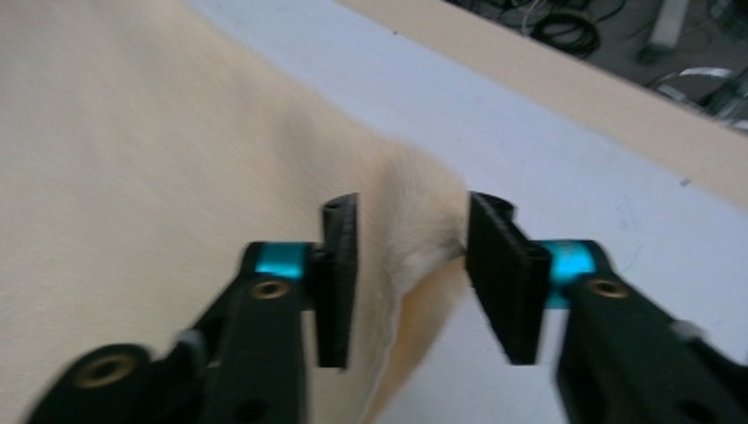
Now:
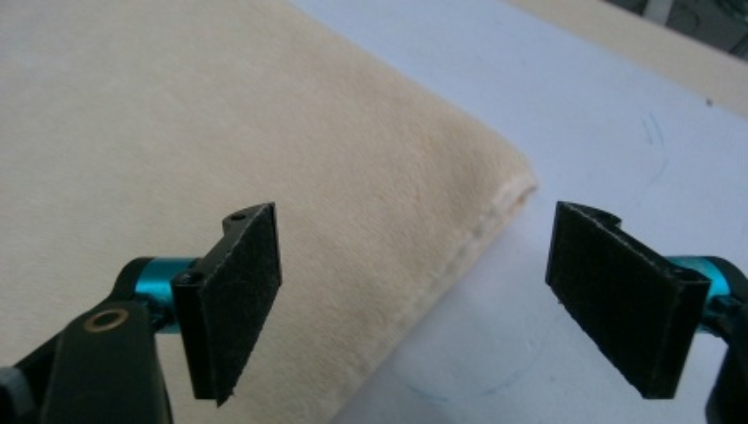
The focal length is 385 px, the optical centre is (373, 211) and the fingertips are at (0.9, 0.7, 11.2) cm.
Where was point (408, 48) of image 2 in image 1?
[392, 129]
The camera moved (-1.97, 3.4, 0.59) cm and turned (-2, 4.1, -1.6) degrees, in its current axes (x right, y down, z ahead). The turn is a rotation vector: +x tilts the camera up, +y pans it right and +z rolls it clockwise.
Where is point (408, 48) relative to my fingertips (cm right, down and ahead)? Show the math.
Same point in image 1: (392, 129)
Lens distortion: small
Corrected for the turn = (392, 129) rotated by (2, -4.1, 1.6) degrees = (367, 115)
Parallax in y = 115 - 48 = 67 px
Pixels from centre = 115 - 211 = -96 px
Depth = (focal length * move down - pixels from centre * move ahead) / parallax = (385 * 3.4 - (-96) * 0.59) / 67 = (1309 - (-56.64)) / 67 = 1365.64 / 67 = 20.4 cm
Right of the camera = (x - centre x) * depth / focal length = (408 - 373) * 20.4 / 385 = 1.9 cm
Down from the camera = (y - centre y) * depth / focal length = (48 - 211) * 20.4 / 385 = -8.6 cm
Offset = (right, down, depth) - fingertips = (1.9, -8.6, 20.4) - (0.9, 0.7, 11.2) = (1.0, -9.3, 9.2) cm
Between the fingers? no
